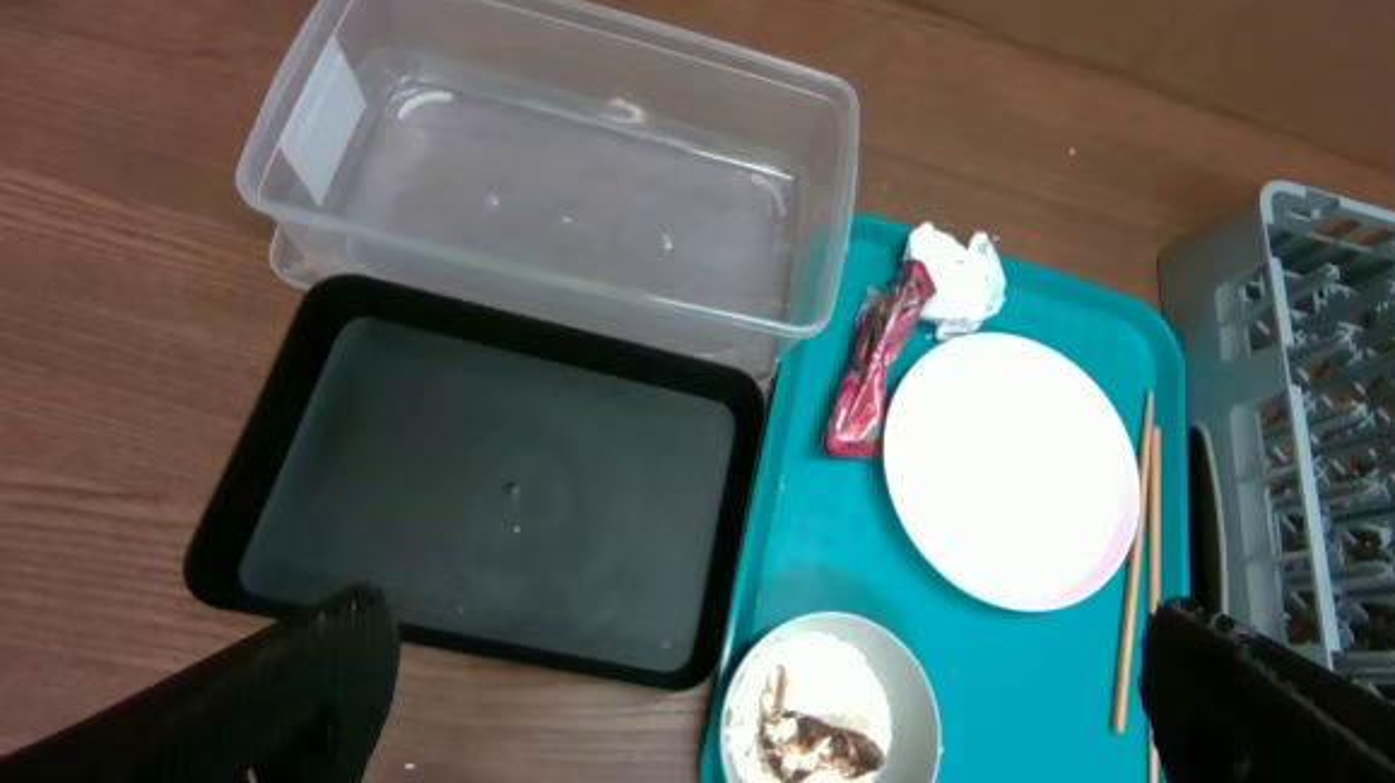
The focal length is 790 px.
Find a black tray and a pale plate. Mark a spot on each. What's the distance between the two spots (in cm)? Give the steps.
Black tray: pixel (495, 458), depth ≈ 46.1 cm
Pale plate: pixel (1008, 454), depth ≈ 54.1 cm
Difference in the image plane ≈ 32.6 cm
Depth difference = 54.1 − 46.1 = 8.0 cm
Distance = √(difference in the image plane² + depth difference²) = √(32.6² + 8.0²) = 33.6 cm
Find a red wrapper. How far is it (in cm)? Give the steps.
Position in the image: (892, 311)
Edge pixels: (843, 456), (911, 260)
Apparent size = √((911 − 843)² + (456 − 260)²) = 207 px
Physical size ≈ 13.5 cm
Depth = focal length × physical size / apparent size = 790 × 13.5 / 207 = 51.5 cm
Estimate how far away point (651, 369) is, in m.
0.489
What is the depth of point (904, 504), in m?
0.505
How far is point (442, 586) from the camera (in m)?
0.431
